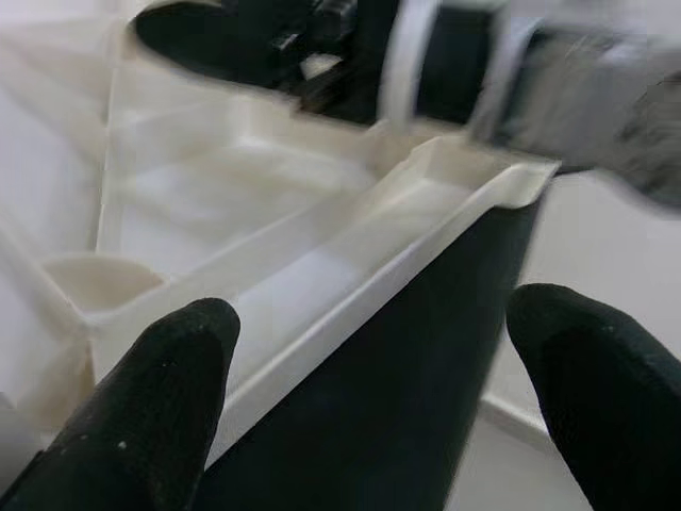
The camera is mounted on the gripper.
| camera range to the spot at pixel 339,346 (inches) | 8.4 |
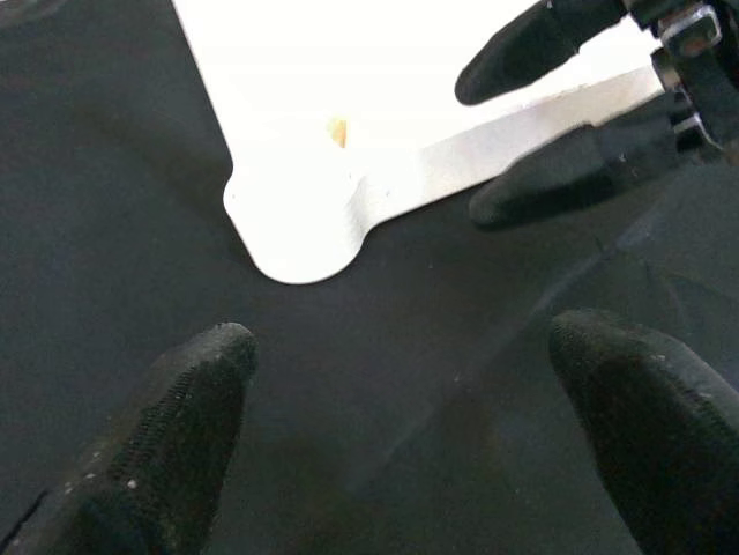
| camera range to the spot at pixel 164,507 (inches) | 2.5 |
